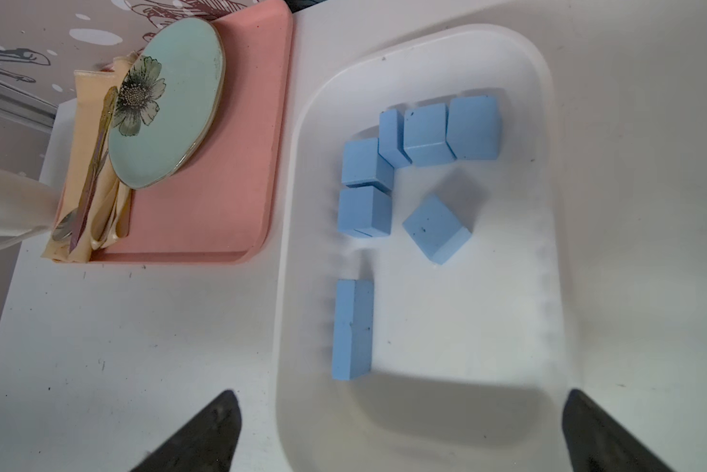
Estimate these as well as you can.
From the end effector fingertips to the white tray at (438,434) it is 5.4 inches.
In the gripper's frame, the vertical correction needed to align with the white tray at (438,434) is 4.7 inches down.
